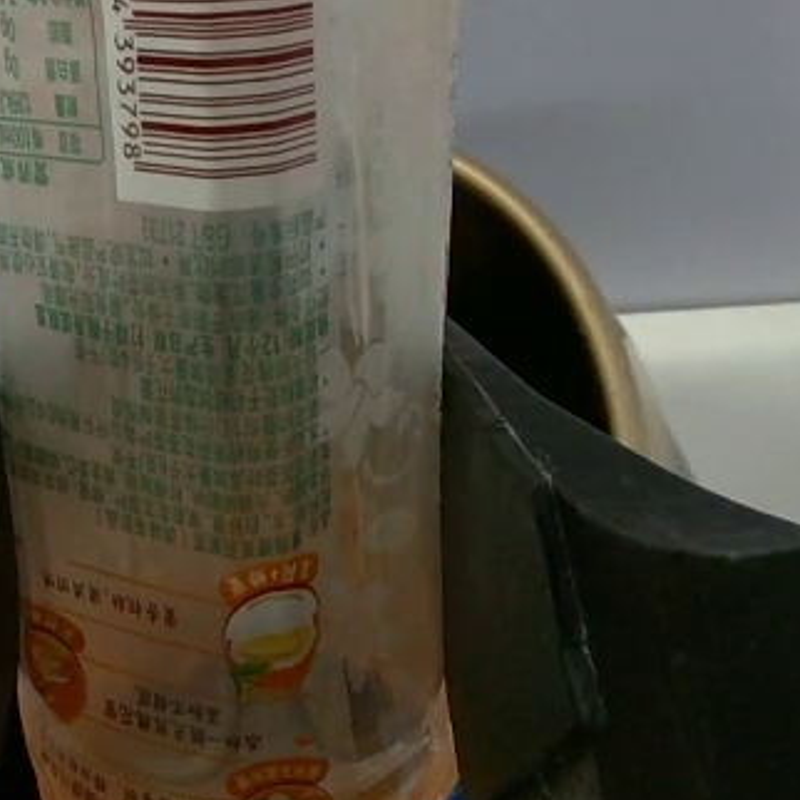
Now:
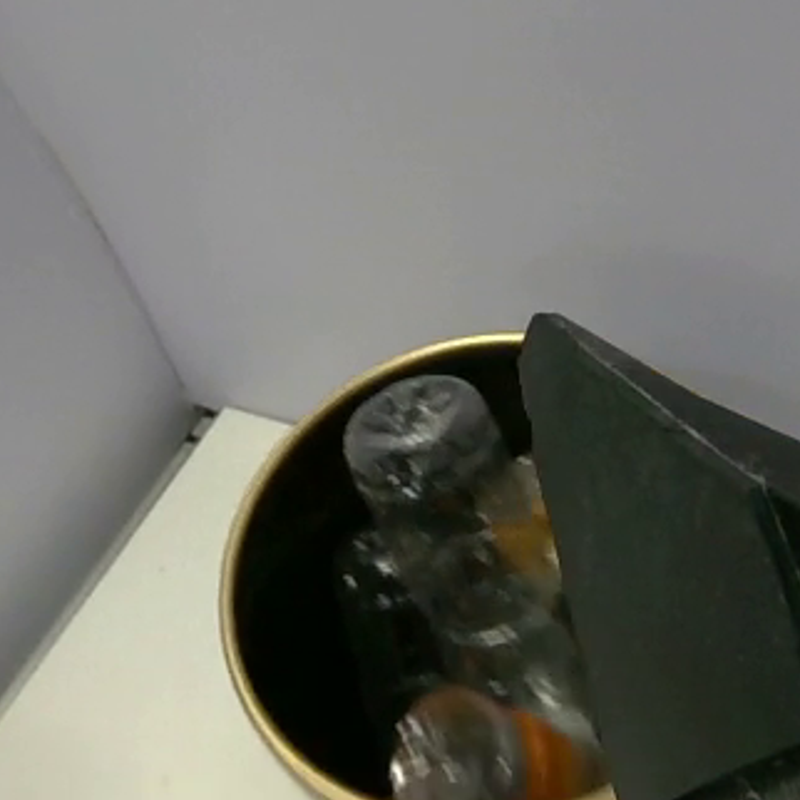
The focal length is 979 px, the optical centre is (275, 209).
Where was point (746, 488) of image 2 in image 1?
on the gripper
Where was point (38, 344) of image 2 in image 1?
out of view
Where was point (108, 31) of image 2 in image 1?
out of view
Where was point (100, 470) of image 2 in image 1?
out of view
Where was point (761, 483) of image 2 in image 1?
on the gripper
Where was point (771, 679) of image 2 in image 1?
on the gripper
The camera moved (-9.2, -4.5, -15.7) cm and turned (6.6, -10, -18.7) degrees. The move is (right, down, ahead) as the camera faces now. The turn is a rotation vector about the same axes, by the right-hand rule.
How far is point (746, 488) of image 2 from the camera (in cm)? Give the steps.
Match in image 1: it moves with the camera, so can't triangulate
Depth by eye ≈ 8.1 cm
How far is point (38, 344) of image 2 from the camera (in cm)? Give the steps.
Match in image 1: out of view, so can't triangulate
Depth by eye ≈ 78.5 cm
